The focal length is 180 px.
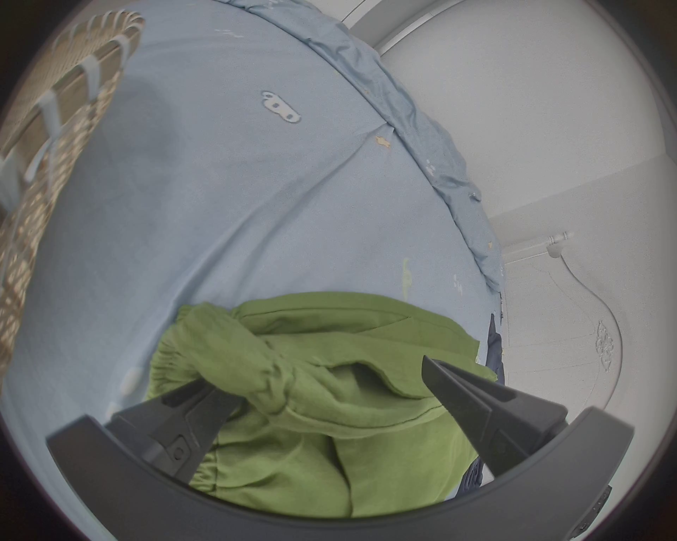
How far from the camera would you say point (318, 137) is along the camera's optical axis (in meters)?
0.165

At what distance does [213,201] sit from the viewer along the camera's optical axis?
0.091 m

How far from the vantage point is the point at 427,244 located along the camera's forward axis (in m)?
0.265

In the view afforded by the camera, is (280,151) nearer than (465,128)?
Yes

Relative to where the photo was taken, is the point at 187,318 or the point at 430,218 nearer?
the point at 187,318

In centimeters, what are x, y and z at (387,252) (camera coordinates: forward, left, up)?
(18.9, -5.2, 1.9)

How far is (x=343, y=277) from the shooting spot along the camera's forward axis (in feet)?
0.464

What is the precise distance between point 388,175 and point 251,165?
198 millimetres

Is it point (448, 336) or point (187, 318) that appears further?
point (448, 336)

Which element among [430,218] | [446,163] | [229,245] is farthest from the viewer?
[446,163]

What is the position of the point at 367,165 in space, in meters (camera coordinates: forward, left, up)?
(0.212, -0.038, 0.134)

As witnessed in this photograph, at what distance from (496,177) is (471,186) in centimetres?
105.7

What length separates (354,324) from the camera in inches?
5.23

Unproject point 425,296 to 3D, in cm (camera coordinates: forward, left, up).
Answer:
(22.3, -11.4, -3.3)

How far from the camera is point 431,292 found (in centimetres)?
23.8

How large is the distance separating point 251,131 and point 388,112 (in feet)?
1.183

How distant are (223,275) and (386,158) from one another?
28.4 cm

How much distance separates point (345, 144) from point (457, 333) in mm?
317

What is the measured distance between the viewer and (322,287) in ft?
0.417

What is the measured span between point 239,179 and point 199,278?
0.069 m

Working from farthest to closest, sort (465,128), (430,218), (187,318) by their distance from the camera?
(465,128) > (430,218) > (187,318)

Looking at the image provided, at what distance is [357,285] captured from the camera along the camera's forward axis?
0.490 feet

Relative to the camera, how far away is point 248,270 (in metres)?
0.097
